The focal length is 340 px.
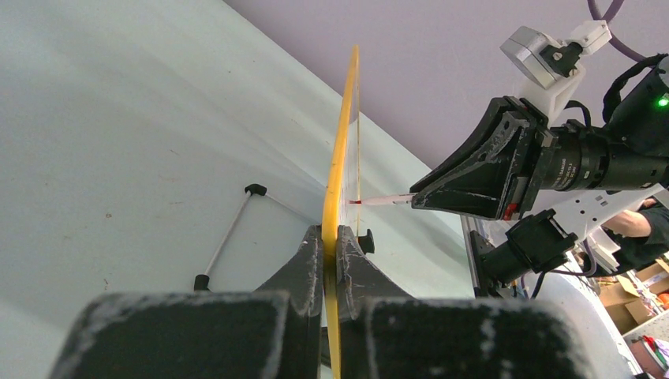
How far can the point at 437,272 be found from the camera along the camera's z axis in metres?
0.517

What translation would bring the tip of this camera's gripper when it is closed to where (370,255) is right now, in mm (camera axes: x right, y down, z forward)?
(45, 66, 292)

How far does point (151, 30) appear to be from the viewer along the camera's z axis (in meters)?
0.469

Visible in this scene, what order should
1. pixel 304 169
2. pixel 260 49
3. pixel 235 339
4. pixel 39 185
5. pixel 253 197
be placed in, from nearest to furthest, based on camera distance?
pixel 235 339
pixel 39 185
pixel 253 197
pixel 304 169
pixel 260 49

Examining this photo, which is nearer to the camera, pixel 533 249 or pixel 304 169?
pixel 304 169

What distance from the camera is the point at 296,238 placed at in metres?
0.376

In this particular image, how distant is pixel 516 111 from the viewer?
282 mm

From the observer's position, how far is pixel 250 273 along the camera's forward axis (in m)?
0.309

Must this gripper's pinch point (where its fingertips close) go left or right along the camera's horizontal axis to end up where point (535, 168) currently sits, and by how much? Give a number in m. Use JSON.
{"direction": "right", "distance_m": 0.165}

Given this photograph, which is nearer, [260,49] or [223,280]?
[223,280]

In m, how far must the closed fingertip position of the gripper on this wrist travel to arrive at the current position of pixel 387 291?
0.072

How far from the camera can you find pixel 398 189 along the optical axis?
2.062ft

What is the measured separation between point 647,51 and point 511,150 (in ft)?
2.008

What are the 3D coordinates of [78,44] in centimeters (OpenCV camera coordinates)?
(-28.1, -15.8, 36.5)

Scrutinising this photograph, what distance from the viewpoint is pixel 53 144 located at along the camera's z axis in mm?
274

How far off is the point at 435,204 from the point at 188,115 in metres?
0.297

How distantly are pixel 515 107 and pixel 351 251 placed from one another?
250 mm

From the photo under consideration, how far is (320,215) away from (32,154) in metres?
0.280

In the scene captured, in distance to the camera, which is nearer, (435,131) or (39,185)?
(39,185)

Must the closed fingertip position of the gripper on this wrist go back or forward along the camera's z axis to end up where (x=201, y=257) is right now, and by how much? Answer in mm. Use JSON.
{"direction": "forward", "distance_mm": 141}

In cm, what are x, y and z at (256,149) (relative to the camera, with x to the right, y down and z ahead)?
(-10.3, -5.2, 43.8)

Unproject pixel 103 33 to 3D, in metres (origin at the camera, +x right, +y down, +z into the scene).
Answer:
(-0.279, -0.187, 0.402)

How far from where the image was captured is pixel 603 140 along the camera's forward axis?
0.939 feet

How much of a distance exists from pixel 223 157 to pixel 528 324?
0.389m

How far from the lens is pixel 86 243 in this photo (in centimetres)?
24.1

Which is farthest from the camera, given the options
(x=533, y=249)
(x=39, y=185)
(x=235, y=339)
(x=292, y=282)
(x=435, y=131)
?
(x=435, y=131)

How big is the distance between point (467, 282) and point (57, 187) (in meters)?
0.543
